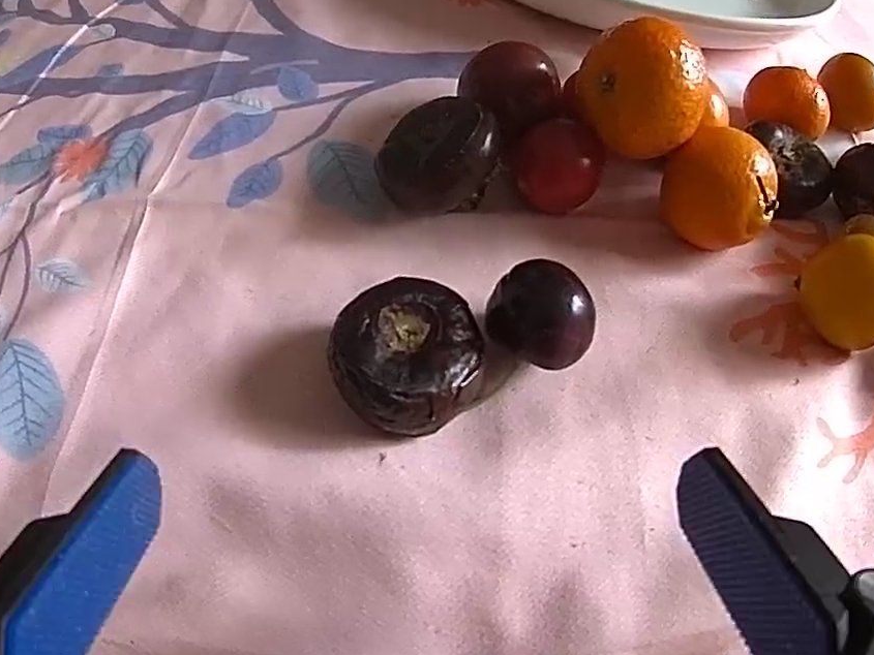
Turning the picture a quarter turn counterclockwise, is the cherry seen at (x=556, y=163) then below or above the dark wrinkled passion fruit seen at (x=407, y=345)?

above

Sweeping your eyes right to left across the picture, which one do you see second, the dark wrinkled passion fruit seen at (x=407, y=345) or the cherry seen at (x=556, y=163)?

the dark wrinkled passion fruit

